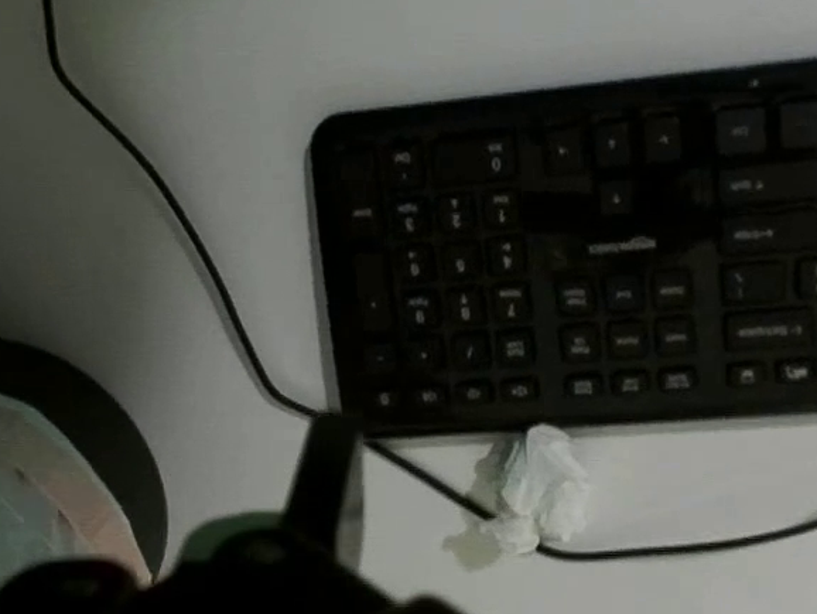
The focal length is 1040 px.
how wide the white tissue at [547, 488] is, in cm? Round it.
around 4 cm

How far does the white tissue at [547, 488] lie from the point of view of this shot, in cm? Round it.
around 43 cm

